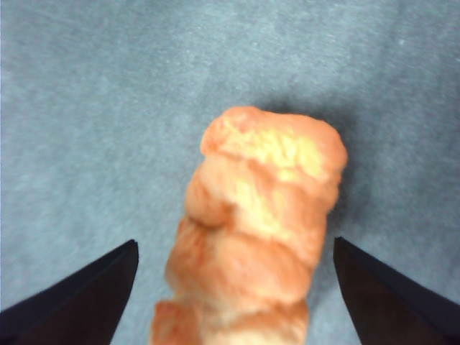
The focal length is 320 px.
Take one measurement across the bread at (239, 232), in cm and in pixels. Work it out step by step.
Real size ≈ 5.6 cm
Endpoints: (182, 219), (321, 252)
Size in pixels = √((321 - 182)² + (252 - 219)²) = 143 px
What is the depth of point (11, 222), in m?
0.17
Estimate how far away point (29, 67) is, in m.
0.18
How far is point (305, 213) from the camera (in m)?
0.11
